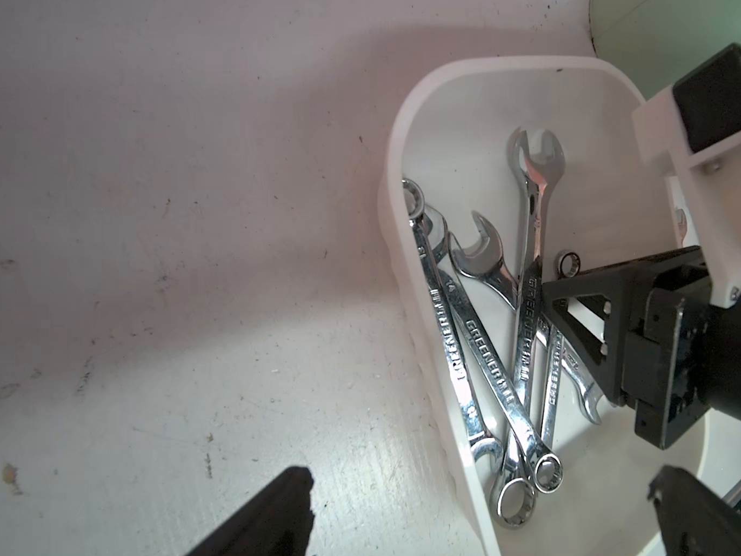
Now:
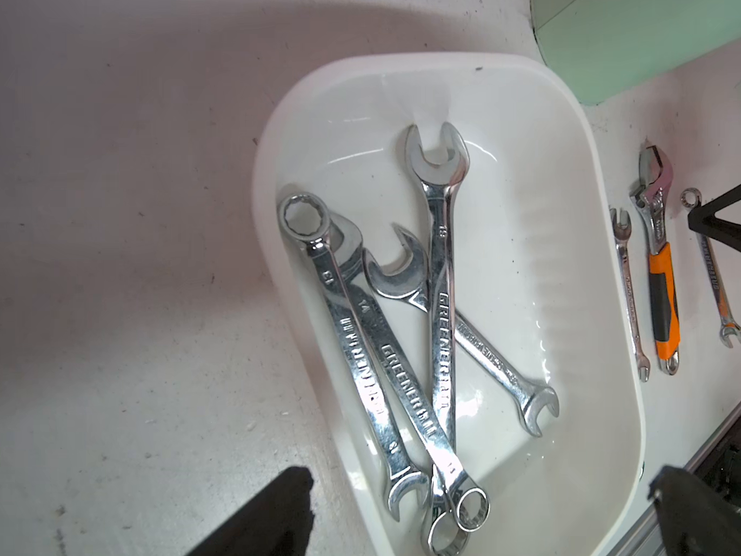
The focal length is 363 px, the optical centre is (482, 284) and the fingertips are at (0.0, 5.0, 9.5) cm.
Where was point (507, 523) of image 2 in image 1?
[572, 498]
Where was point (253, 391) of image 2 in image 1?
[352, 354]
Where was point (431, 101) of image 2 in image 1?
[518, 102]
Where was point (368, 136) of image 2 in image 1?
[461, 132]
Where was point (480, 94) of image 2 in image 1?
[561, 95]
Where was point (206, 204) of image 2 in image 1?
[326, 190]
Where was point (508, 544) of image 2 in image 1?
[574, 517]
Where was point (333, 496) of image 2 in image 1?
[415, 457]
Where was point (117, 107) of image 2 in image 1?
[263, 111]
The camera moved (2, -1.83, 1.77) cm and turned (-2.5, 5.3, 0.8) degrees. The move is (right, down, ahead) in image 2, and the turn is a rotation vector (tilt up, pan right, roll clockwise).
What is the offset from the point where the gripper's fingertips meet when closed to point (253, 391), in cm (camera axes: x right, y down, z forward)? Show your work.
Same point in image 1: (352, 354)
Lens distortion: small
With the camera's turn undone = (352, 354) rotated by (2.5, -5.3, -0.8) degrees = (315, 342)
Parallax in x = 315 - 253 = 62 px
Pixels from centre = 315 - 482 = -167 px
Depth = (focal length * move right - pixels from centre * move ahead) / parallax = (363 * 2 - (-167) * 1.77) / 62 = (726 - (-295.59)) / 62 = 1021.59 / 62 = 16.5 cm
Right of the camera: about -10.4 cm
Down from the camera: about 4.6 cm
Offset = (right, down, depth) - fingertips = (-10.4, 4.6, 16.5) - (0.0, 5.0, 9.5) = (-10.4, -0.4, 7.0) cm
Between the fingers? no
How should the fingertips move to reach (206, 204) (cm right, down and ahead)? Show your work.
Same point in image 1: (326, 190)
Lens distortion: small
With the camera's turn undone = (326, 190) rotated by (2.5, -5.3, -0.8) degrees = (281, 171)
Parallax in x = 281 - 206 = 75 px
Pixels from centre = 281 - 482 = -201 px
Depth = (focal length * move right - pixels from centre * move ahead) / parallax = (363 * 2 - (-201) * 1.77) / 75 = (726 - (-355.77)) / 75 = 1081.77 / 75 = 14.4 cm
Right of the camera: about -11.0 cm
Down from the camera: about -3.0 cm
Offset = (right, down, depth) - fingertips = (-11.0, -3.0, 14.4) - (0.0, 5.0, 9.5) = (-11.0, -8.0, 4.9) cm
Between the fingers? no
